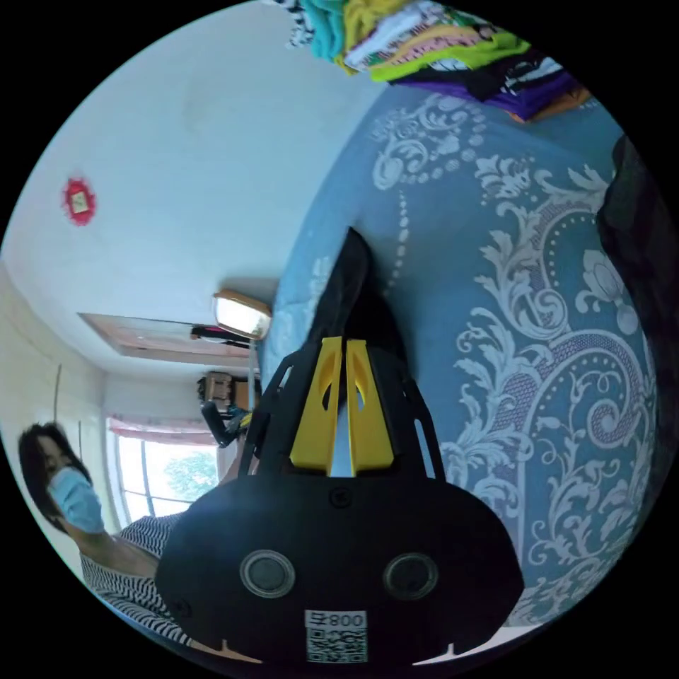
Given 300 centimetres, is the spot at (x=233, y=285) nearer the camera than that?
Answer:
yes
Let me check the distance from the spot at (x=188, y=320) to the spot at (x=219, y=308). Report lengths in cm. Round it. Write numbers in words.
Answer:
fifty-three centimetres
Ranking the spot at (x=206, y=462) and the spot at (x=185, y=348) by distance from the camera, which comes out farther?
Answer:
the spot at (x=206, y=462)
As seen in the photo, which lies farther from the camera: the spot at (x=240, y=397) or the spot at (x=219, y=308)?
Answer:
the spot at (x=240, y=397)
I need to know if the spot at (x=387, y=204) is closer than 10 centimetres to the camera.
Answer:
no
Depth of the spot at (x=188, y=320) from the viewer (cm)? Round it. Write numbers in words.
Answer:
one hundred forty-four centimetres
